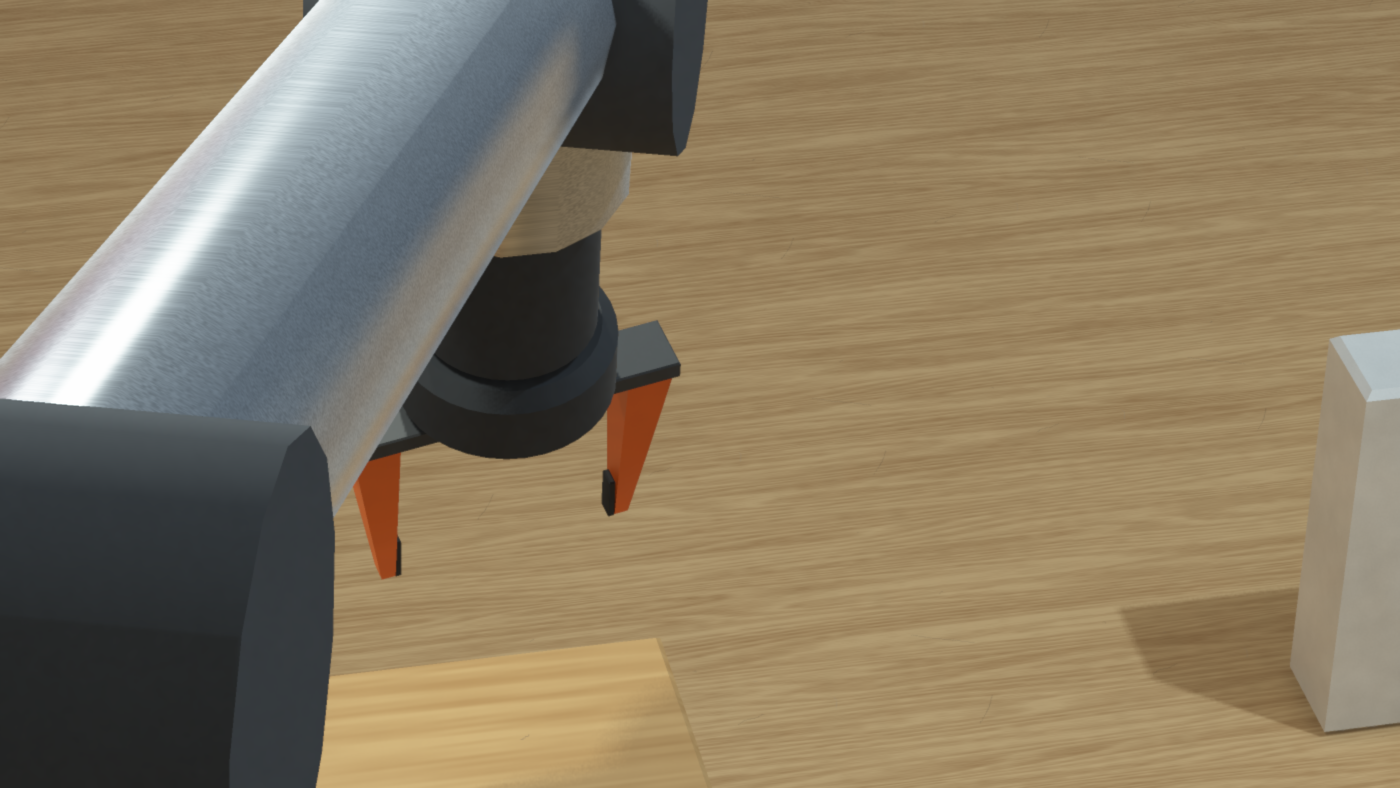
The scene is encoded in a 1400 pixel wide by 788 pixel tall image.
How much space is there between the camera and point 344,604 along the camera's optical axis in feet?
8.20

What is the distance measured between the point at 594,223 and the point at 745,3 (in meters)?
1.88

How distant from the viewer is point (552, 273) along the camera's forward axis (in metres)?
1.20

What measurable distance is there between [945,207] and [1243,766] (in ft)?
1.84

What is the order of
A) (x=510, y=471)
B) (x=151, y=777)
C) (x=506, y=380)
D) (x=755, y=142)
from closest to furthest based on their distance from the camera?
(x=151, y=777) < (x=506, y=380) < (x=510, y=471) < (x=755, y=142)

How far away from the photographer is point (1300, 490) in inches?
102.60

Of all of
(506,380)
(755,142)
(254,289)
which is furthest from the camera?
(755,142)

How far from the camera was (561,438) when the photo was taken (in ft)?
4.09

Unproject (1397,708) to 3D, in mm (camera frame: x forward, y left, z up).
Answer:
(2422, -371, -167)

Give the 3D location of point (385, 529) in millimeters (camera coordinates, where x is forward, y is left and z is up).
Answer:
(1289, 89, -38)

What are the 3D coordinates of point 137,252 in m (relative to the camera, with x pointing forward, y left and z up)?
(0.822, 0.101, 0.026)

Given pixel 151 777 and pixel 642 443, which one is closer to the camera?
pixel 151 777

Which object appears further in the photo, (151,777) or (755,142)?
(755,142)

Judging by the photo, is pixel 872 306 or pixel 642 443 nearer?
pixel 642 443

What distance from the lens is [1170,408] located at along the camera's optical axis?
267.1 cm

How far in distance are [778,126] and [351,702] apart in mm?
1527

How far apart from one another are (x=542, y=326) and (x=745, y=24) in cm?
182.4

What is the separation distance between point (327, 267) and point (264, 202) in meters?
0.02

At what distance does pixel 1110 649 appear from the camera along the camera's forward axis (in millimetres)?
2481

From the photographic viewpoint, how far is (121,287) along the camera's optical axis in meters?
0.80

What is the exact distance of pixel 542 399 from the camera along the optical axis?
48.62 inches

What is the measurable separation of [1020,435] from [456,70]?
5.566 ft

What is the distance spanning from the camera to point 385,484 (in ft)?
4.17
